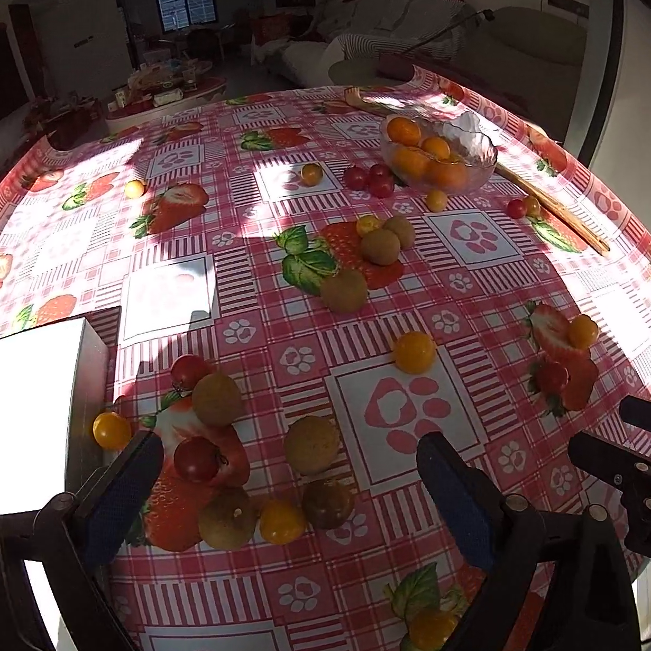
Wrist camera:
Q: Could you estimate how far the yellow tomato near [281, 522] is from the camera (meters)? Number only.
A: 0.120
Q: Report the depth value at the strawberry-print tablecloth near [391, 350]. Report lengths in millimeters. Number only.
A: 181
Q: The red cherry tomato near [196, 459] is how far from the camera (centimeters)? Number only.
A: 13.7
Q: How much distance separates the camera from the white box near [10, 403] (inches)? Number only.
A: 5.4
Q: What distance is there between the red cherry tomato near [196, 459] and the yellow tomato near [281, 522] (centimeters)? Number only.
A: 4.7
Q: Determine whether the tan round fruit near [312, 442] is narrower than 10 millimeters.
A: no
